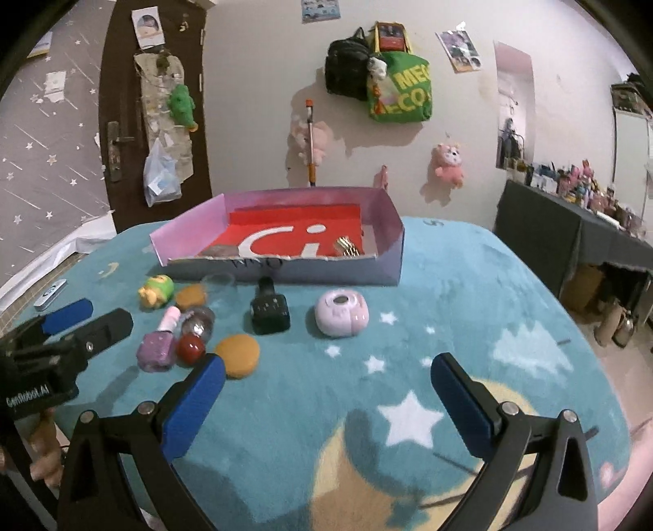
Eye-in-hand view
How far is the point at (147, 258) located from the point at (201, 441)? [cm] Return JSON.
=> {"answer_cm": 37.8}
For this image, determine the depth of the point at (380, 81). [cm] Return JSON.
=> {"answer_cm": 84.2}
How much distance separates the camera from the point at (419, 475)? [cm] Return JSON.
=> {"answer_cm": 10.5}
Which is closer to where the photo was taken from, the point at (147, 258) or the point at (432, 463)? Return JSON.
=> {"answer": "point at (432, 463)"}
I need to know which of the point at (201, 441) and the point at (427, 246) is farther from the camera. Return JSON.
=> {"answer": "point at (427, 246)"}
Is the point at (400, 418) more distant from the camera than 20 cm? Return JSON.
=> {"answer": false}
How far do you reckon the point at (419, 475) is from the point at (427, 246)? [cm] Return JSON.
=> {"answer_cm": 32.6}
